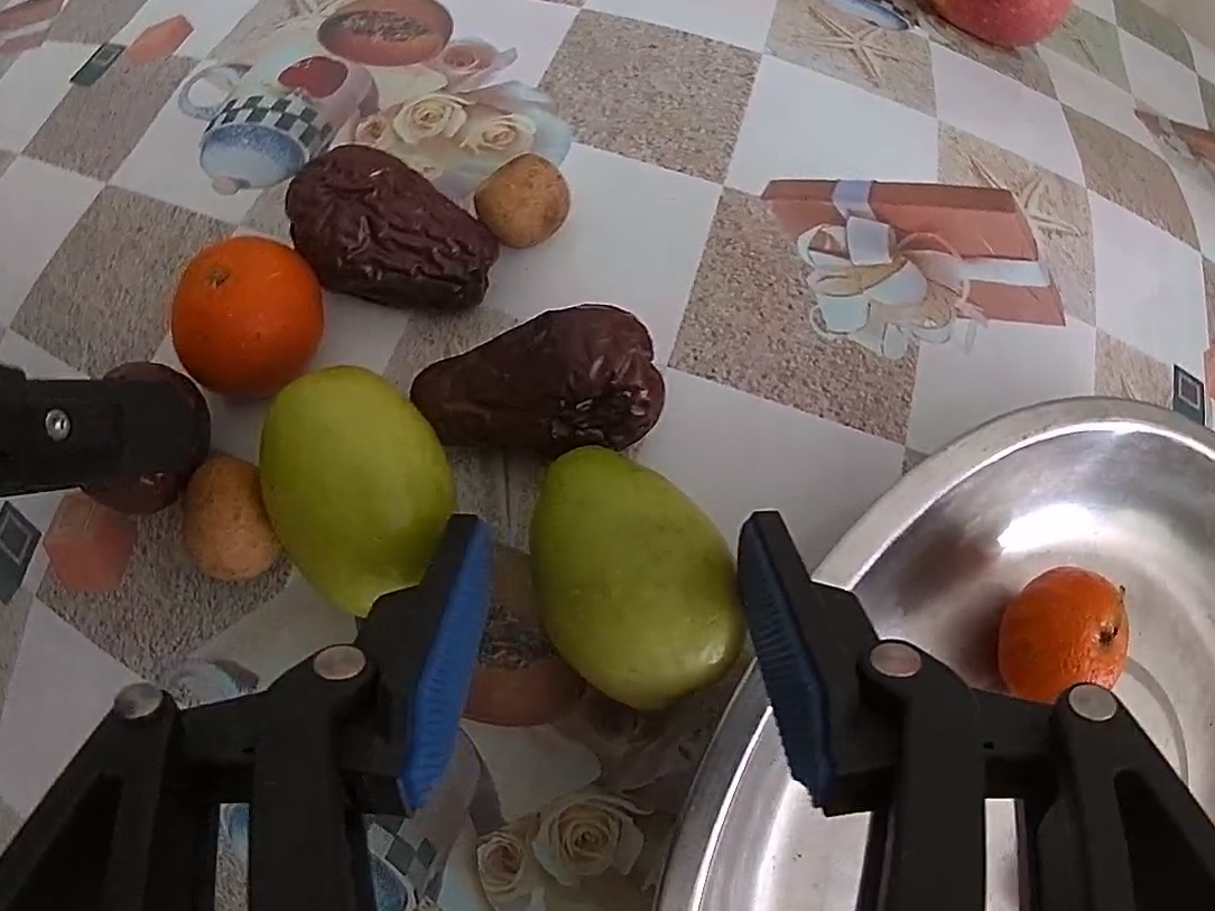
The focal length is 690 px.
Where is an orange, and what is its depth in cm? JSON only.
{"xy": [248, 312], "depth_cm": 13.5}
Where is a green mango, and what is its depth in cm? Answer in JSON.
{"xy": [633, 569], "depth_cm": 11.4}
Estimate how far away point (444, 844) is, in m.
0.115
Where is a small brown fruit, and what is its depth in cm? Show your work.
Pixel: (521, 201)
Edges: (492, 231), (558, 170)
Size in pixels = √((558 - 492)² + (231 - 170)²) = 90 px
True size ≈ 2.3 cm
Depth = focal length × true size / size in pixels = 690 × 2.3 / 90 = 17.6 cm
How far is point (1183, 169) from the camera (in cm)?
23.3
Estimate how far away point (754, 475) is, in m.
0.160
